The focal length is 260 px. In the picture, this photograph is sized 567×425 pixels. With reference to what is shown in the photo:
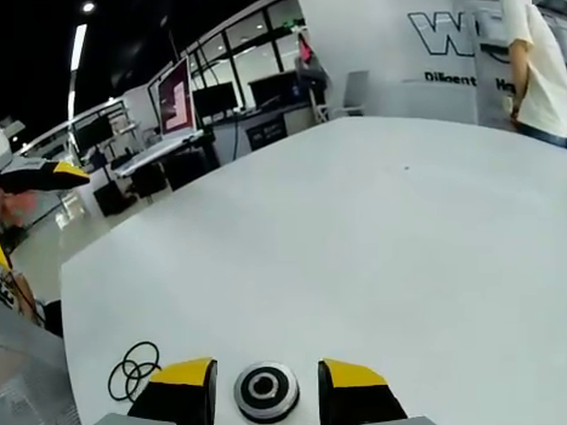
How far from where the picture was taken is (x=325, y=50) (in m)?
2.117

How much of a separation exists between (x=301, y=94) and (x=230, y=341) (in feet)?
8.433

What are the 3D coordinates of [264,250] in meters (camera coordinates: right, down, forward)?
(-0.023, 0.046, 0.303)

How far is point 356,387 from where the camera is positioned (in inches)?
2.71

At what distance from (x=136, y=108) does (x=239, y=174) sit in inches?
201.49

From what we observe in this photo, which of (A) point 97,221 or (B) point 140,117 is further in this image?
(B) point 140,117

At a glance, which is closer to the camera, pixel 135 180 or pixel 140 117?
pixel 135 180

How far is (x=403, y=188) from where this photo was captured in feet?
1.221

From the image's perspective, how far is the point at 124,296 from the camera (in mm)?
272

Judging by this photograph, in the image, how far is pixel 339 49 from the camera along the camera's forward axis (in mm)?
2036

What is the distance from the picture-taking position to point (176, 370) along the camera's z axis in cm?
8.3

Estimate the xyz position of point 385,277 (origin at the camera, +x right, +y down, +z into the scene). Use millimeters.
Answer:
(97, 59, 222)

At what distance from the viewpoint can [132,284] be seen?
0.291 meters

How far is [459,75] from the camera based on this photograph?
1.648 meters

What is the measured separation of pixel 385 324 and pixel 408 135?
2.113ft

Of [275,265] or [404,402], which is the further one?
[275,265]

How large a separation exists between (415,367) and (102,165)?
159.28 inches
